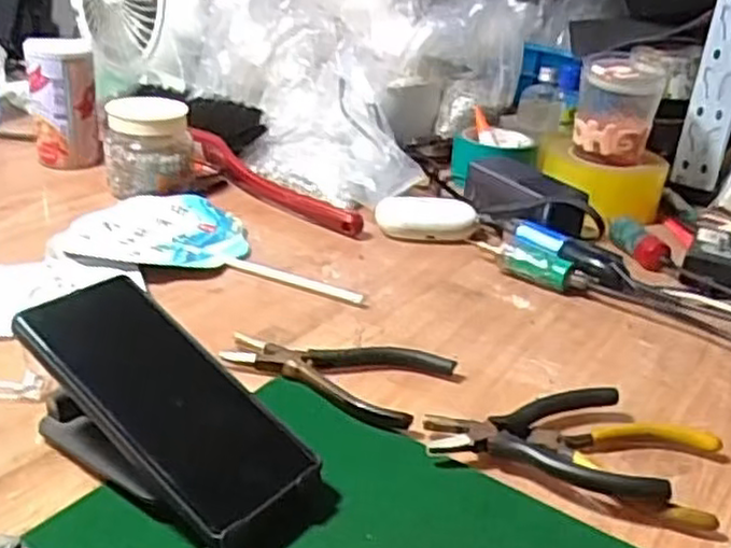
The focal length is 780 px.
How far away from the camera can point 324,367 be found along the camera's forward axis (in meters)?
0.501

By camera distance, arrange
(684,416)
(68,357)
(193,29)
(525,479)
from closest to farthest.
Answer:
1. (68,357)
2. (525,479)
3. (684,416)
4. (193,29)

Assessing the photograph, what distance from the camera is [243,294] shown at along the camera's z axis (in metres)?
0.596

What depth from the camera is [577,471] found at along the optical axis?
403 millimetres

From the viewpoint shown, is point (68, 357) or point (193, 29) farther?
point (193, 29)

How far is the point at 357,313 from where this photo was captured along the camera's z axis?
1.886 feet

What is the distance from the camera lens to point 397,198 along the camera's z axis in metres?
0.720

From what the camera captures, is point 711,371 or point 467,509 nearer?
point 467,509

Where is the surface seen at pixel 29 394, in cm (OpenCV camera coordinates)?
(-19.7, 7.1, 45.1)

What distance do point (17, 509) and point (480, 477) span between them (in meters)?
0.239

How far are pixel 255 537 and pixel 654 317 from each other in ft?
1.241

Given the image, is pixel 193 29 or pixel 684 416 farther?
pixel 193 29

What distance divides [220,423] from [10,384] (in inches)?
5.87

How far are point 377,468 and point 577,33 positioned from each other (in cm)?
72.4

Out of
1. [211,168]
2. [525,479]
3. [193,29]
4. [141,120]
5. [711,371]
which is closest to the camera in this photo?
[525,479]

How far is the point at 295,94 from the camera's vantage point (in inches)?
33.20

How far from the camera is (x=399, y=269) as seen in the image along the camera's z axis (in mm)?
665

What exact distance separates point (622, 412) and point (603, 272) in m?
0.167

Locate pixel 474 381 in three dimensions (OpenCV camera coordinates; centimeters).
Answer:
(7.1, 7.1, 50.7)

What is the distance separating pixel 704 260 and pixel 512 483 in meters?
0.340

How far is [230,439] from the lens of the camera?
0.387m

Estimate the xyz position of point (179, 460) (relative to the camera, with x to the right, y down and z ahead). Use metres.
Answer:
(-0.090, 0.090, 0.369)

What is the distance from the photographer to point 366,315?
57.3 cm
